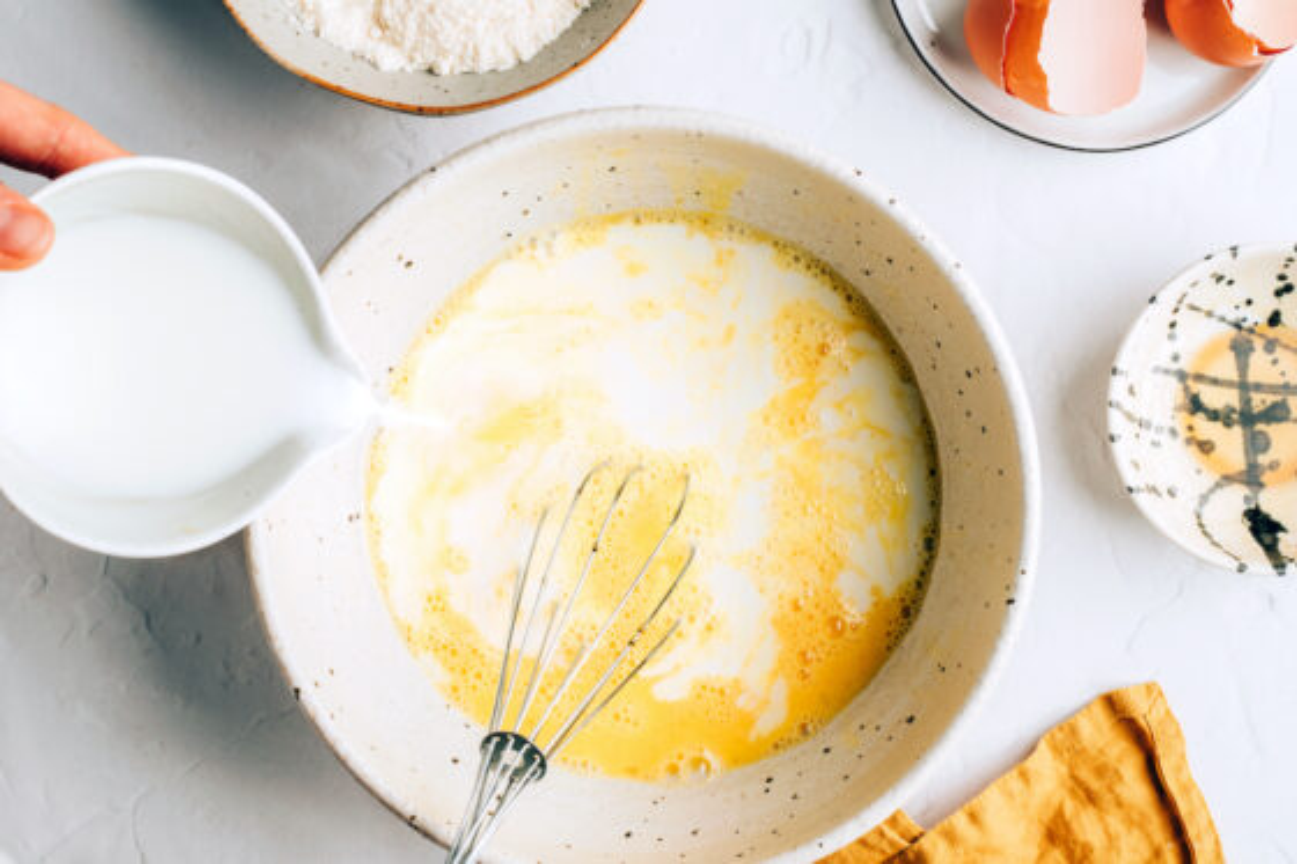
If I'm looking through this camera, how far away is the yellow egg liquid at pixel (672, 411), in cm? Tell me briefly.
Estimated at 52.4 cm.
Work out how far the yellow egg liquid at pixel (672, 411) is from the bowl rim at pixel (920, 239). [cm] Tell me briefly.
~9.9 cm
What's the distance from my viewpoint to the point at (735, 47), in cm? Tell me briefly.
Roughly 54.1 cm from the viewpoint.
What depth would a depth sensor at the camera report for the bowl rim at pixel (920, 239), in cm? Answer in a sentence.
I'd estimate 48.0 cm.
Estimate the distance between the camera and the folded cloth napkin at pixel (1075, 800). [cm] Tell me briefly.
54.3 cm or so.
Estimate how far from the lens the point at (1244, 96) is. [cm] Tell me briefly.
About 55.1 cm from the camera.
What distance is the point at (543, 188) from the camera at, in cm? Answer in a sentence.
The depth is 50.3 cm.
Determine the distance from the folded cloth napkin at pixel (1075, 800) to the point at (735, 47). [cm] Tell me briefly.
Roughly 27.5 cm in a straight line.
